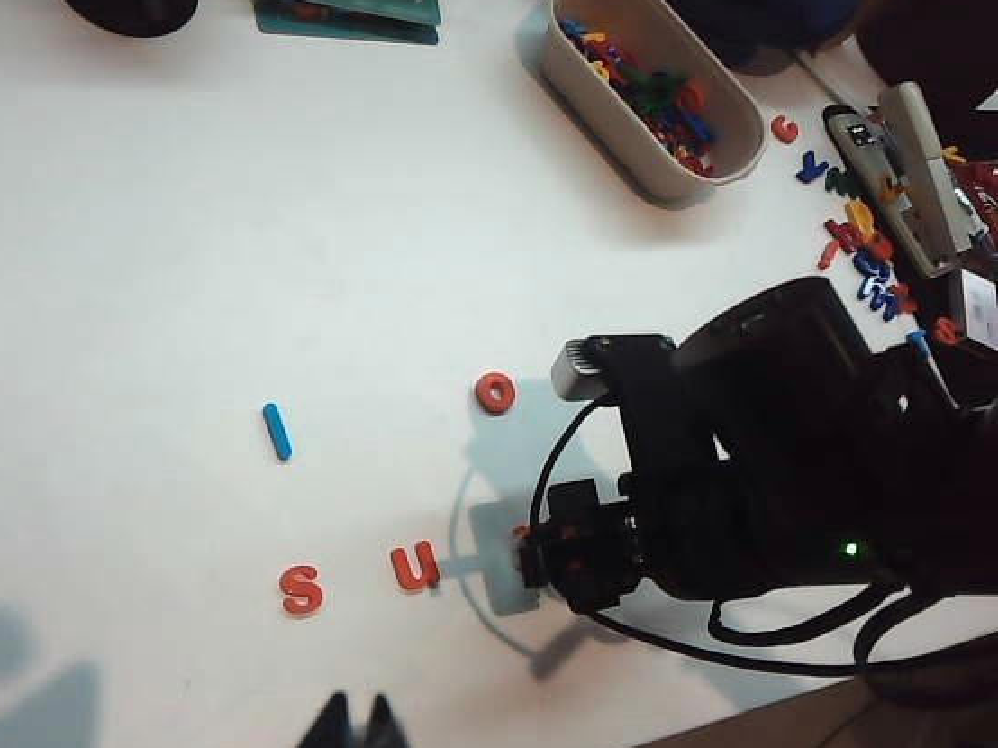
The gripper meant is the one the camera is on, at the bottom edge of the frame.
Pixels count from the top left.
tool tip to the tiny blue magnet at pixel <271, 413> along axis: 31.4cm
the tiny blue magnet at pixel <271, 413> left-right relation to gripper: left
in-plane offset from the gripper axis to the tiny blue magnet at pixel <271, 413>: left: 8.3cm, down: 14.1cm
